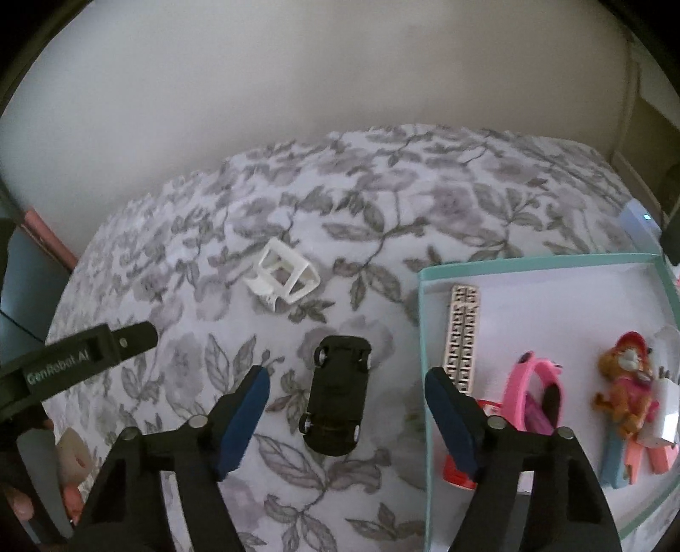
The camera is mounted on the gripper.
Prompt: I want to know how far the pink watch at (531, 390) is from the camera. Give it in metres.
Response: 0.134

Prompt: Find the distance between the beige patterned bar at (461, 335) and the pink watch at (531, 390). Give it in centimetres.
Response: 6.7

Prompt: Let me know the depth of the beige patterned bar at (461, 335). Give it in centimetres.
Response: 15.0

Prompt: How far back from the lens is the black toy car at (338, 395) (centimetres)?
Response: 14.4

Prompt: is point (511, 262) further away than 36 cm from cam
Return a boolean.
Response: False

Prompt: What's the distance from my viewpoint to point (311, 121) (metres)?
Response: 0.377

